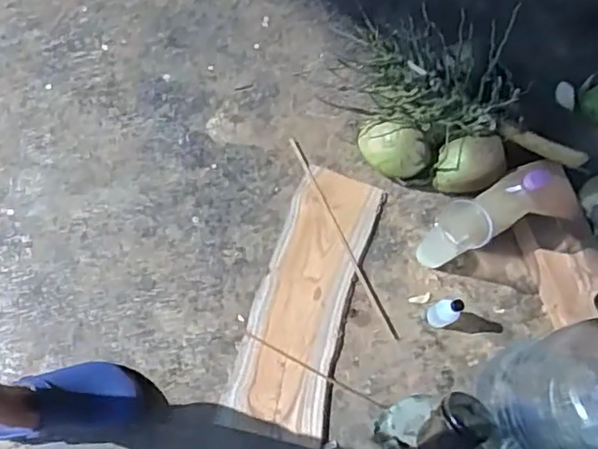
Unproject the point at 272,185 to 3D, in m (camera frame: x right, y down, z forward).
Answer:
(-0.053, -0.078, 1.140)

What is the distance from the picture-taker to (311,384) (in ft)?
3.337

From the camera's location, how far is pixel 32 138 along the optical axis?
1.095 meters

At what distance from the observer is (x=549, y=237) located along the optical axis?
1.114 meters

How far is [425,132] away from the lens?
1124 millimetres

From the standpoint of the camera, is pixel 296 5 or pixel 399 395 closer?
pixel 399 395

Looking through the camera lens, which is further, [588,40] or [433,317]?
[588,40]

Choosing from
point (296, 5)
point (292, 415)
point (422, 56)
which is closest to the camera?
point (292, 415)

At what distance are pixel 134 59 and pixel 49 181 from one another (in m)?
0.323

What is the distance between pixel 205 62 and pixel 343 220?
1.478 feet

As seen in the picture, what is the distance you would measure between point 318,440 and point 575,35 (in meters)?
1.027

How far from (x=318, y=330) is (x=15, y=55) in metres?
0.844

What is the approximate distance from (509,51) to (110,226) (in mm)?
897

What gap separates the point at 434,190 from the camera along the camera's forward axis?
1.160 m

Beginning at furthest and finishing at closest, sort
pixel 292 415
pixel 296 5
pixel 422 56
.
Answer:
pixel 296 5 > pixel 422 56 > pixel 292 415

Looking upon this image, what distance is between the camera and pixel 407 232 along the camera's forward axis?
1.146m

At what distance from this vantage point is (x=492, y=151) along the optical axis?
1109mm

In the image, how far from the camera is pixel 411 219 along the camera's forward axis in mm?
1156

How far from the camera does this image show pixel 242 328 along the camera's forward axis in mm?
1038

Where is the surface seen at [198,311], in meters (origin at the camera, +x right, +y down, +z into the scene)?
(-0.185, 0.159, 1.042)

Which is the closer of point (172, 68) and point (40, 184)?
point (40, 184)

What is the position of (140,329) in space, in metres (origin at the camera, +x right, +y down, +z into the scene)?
(-0.284, 0.188, 1.016)

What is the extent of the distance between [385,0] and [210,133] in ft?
1.640
